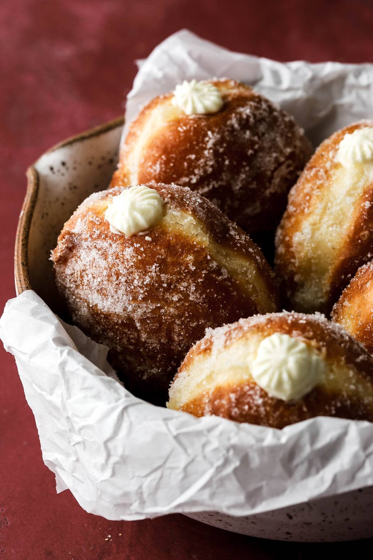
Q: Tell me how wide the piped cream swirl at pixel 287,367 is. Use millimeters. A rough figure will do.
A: Around 21 millimeters across.
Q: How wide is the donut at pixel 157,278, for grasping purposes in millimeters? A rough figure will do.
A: Probably around 80 millimeters.
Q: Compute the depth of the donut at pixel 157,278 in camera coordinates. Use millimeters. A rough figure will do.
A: It's roughly 341 millimeters from the lens.
